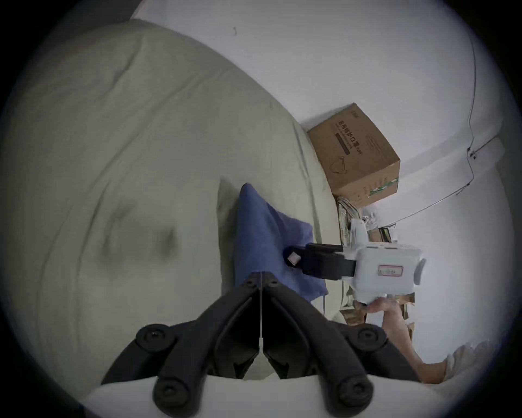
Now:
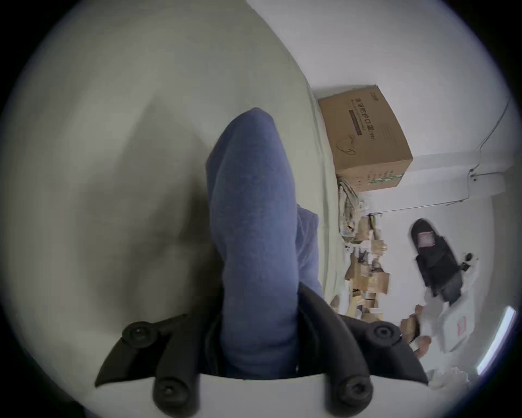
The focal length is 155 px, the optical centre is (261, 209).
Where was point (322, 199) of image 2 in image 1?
[313, 213]
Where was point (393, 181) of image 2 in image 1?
[391, 187]
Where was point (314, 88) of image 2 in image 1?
[301, 121]
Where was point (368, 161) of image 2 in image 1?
[359, 175]
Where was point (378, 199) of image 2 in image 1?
[384, 210]
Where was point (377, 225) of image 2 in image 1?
[393, 237]
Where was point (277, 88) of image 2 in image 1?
[260, 134]
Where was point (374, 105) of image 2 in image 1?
[355, 122]
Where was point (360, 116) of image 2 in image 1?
[345, 136]
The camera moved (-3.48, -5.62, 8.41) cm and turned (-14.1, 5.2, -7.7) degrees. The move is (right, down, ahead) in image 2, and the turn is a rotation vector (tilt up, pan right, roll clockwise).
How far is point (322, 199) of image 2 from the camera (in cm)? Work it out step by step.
Match in image 1: (313, 213)
Lens distortion: small
With the camera's turn undone = (313, 213) rotated by (14.1, -5.2, 7.7) degrees = (300, 181)
Disparity in x = 300 - 322 = -22 px
Pixels from centre = 300 - 261 = 39 px
Depth = (focal length * move right - pixels from centre * move ahead) / disparity = (155 * (-3.48) - 39 * 8.41) / (-22) = (-539.4 - 327.99) / (-22) = -867.39 / (-22) = 39.4 cm
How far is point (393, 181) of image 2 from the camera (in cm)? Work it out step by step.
Match in image 1: (391, 187)
Lens distortion: too large to triangulate
Estimated depth: about 85.1 cm
